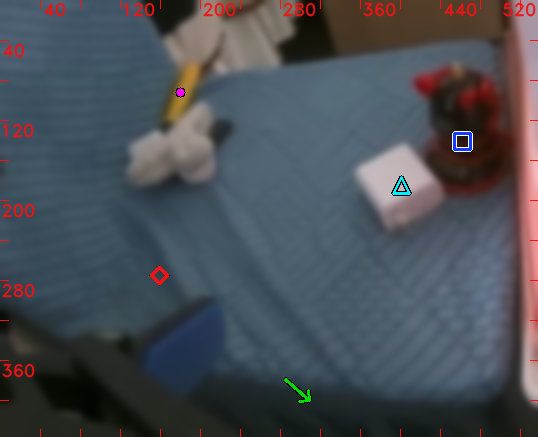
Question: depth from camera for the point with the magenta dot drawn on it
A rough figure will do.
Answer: The point with the magenta dot drawn on it sits about 25 in away.

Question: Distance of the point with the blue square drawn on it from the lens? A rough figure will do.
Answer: Roughly 16 in from the viewpoint.

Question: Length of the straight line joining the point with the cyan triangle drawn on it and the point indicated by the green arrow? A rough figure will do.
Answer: About 7 in.

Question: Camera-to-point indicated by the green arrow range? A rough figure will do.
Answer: 15 in.

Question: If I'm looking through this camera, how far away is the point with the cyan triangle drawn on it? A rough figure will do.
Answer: Close to 16 in.

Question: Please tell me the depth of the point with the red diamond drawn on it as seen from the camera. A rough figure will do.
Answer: It's 19 in away.

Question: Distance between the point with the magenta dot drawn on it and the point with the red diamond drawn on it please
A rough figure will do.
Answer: They're about 10 in apart.

